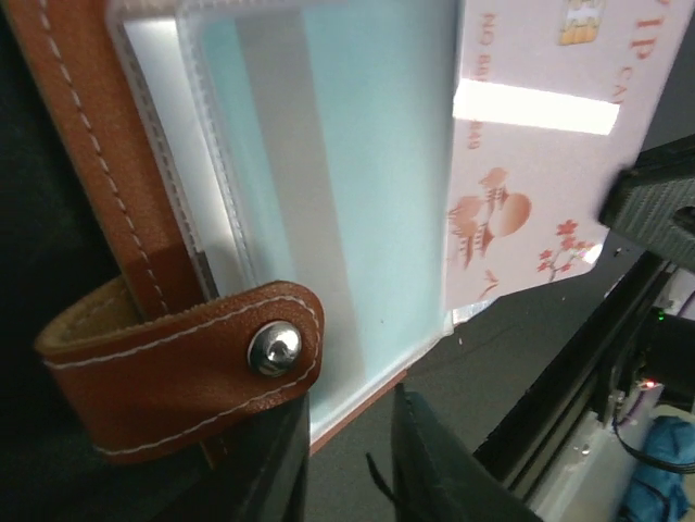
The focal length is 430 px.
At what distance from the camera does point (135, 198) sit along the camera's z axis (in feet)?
0.198

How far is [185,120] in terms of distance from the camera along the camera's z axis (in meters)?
0.062

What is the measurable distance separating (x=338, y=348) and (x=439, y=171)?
0.158 feet

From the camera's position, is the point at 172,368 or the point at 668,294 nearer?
the point at 172,368

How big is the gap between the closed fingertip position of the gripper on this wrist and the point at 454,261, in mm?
48

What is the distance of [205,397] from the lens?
2.52 inches

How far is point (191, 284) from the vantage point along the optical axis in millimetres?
68

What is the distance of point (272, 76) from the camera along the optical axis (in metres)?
0.069

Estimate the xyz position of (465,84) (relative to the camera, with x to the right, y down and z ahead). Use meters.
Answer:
(0.025, -0.038, 0.089)

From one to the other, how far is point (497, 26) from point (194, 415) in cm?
8.9

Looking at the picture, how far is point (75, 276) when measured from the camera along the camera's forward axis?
0.205 ft

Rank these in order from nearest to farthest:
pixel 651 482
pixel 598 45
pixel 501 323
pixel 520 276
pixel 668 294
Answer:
pixel 598 45 < pixel 520 276 < pixel 501 323 < pixel 668 294 < pixel 651 482

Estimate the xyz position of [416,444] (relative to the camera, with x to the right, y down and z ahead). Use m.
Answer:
(0.011, 0.028, 0.067)

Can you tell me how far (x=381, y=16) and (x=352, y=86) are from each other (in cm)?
1.5

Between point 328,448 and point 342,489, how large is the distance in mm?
19

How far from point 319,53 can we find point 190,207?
0.116 ft

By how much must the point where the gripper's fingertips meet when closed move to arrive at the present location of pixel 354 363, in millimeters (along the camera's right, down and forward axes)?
(1, -10, 4)

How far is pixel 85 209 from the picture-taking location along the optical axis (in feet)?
0.202

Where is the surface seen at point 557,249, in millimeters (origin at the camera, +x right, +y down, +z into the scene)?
(60, -4, 123)

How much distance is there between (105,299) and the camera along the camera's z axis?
62mm

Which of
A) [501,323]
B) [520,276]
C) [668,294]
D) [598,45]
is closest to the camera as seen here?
[598,45]

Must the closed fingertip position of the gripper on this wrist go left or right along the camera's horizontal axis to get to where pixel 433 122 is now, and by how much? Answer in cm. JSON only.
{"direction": "right", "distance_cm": 1.9}

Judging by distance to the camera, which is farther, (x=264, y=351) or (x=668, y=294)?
(x=668, y=294)

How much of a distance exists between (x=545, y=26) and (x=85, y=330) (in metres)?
0.099

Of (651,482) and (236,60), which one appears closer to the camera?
(236,60)

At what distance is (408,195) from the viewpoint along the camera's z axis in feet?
0.326

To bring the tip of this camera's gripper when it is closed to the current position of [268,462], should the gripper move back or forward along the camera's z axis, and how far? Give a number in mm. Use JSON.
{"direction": "back", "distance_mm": 35}
